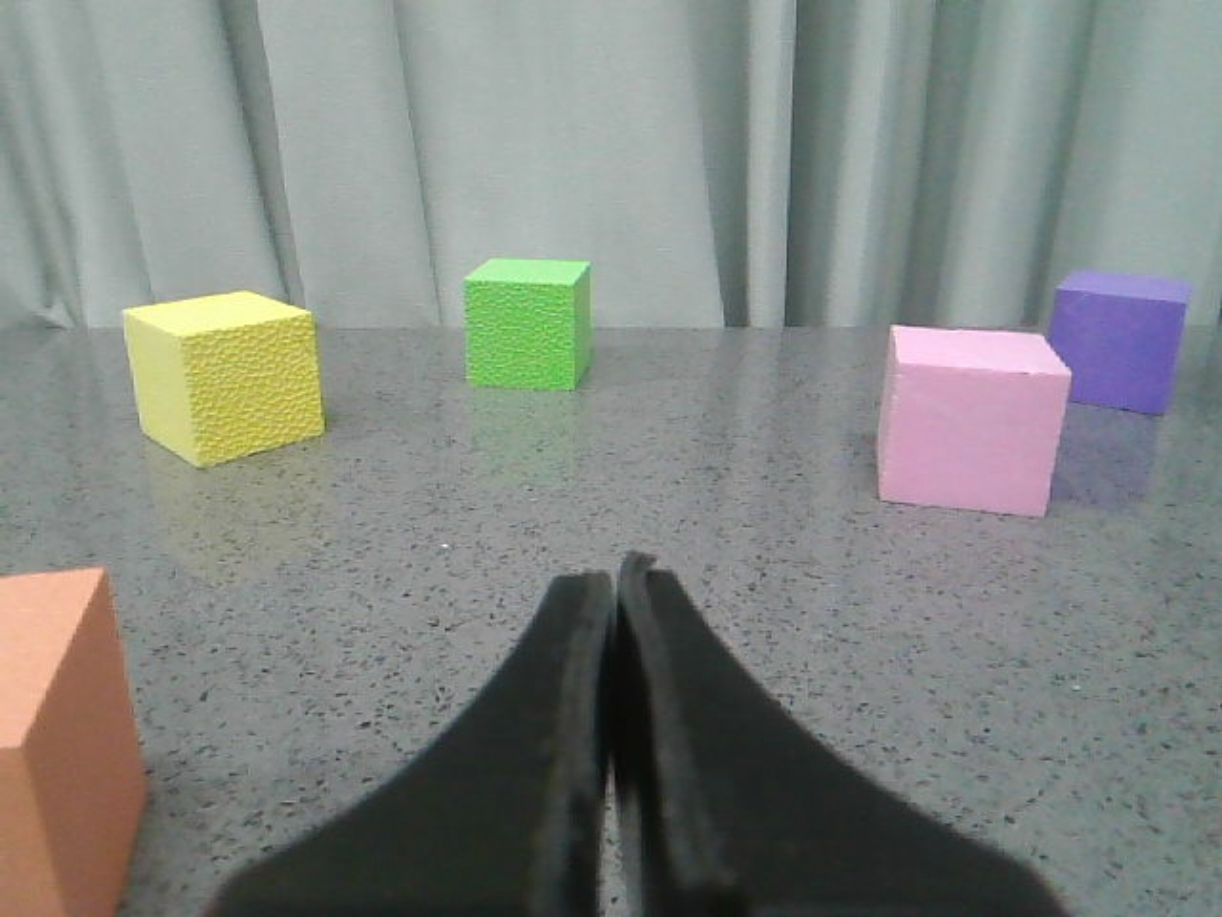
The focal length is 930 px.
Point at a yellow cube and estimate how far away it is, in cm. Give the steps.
Location: (224, 373)
Edge pixels: (134, 393), (318, 363)
Size in pixels = sqrt((318 - 134)**2 + (393 - 363)**2) = 186 px
Real size ~ 8.5 cm
Depth = focal length * real size / size in pixels = 930 * 8.5 / 186 = 42.5 cm
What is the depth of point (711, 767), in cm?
7.3
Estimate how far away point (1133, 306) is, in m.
0.476
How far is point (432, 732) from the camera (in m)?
0.246
